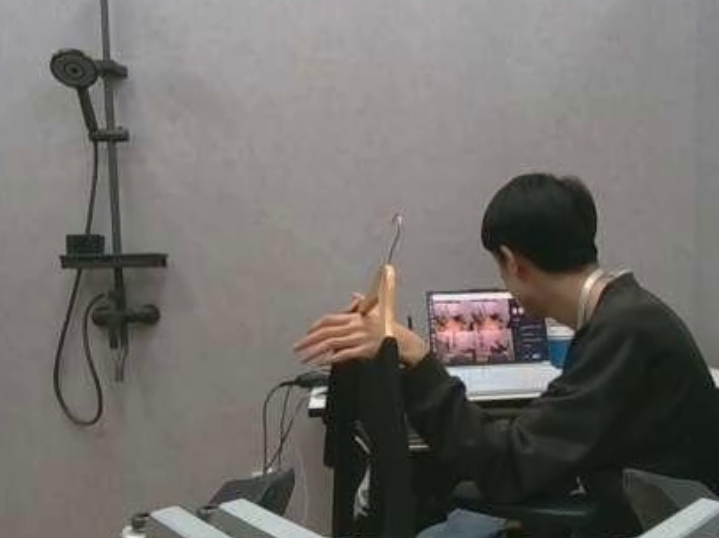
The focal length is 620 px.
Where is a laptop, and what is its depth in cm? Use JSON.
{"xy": [483, 336], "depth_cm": 175.1}
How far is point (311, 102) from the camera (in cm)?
180.5
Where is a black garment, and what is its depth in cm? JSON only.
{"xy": [634, 398], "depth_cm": 92.5}
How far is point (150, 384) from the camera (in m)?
1.807
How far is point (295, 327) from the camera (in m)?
1.840
